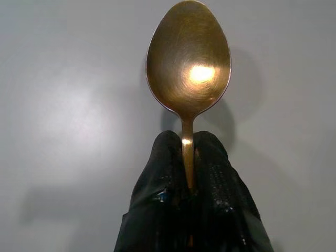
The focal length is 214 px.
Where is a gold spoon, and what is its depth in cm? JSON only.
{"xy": [188, 65], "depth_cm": 11.0}
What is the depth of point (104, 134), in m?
0.136
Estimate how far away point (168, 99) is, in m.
0.108
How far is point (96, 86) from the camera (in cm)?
14.4
